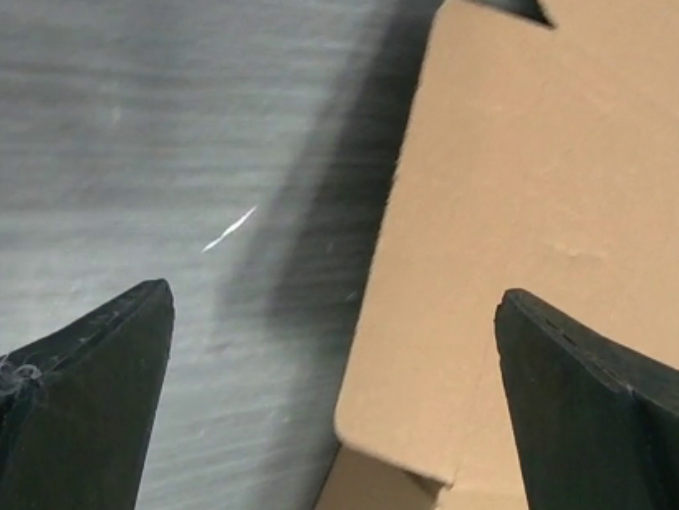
Input: Guess how far pixel 221,174 is from the lens.
Output: 22.4 centimeters
Input: i need the depth for pixel 239,341
Output: 24.8 centimeters
Input: Seen from the camera, which is farther off, pixel 269,388 or pixel 338,2?
Output: pixel 269,388
Input: Where along the depth axis is pixel 270,15, counting from the camera?
Output: 21.4 centimeters
